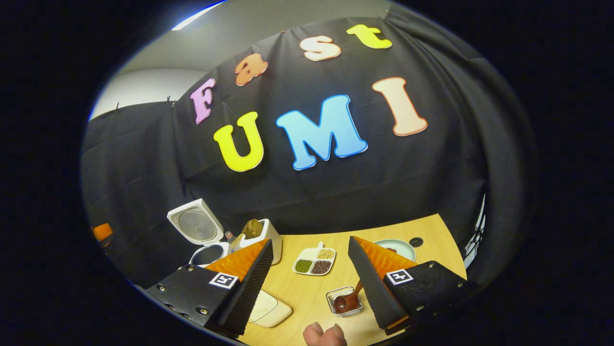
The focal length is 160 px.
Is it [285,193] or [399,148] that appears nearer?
[399,148]

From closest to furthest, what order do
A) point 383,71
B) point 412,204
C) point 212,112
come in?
point 383,71, point 412,204, point 212,112

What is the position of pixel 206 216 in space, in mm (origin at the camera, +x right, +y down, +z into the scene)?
(-419, 183, 513)

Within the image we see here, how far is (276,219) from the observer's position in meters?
0.796

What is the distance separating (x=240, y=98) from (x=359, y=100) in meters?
0.580

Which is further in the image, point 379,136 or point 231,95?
point 231,95

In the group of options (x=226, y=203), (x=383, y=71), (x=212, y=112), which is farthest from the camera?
(x=226, y=203)

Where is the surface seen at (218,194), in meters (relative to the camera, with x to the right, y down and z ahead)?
(-0.549, 0.124, 0.832)

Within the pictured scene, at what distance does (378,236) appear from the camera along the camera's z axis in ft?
1.739

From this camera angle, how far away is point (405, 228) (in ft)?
1.636

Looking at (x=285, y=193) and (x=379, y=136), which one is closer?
(x=379, y=136)

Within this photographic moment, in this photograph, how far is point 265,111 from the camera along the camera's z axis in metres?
0.639

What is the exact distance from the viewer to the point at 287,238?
2.343 feet

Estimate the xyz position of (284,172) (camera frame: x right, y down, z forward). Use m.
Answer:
(-0.107, -0.022, 0.705)

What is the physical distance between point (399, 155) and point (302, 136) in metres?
0.417

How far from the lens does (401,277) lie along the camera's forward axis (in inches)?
2.38

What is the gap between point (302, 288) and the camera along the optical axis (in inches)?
15.55

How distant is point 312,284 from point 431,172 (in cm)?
68.7

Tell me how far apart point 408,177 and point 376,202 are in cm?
19.0

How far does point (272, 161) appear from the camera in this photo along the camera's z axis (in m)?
0.704

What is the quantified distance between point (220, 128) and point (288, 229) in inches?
29.08

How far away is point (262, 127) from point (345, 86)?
424 mm

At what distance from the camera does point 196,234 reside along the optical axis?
52.6 cm
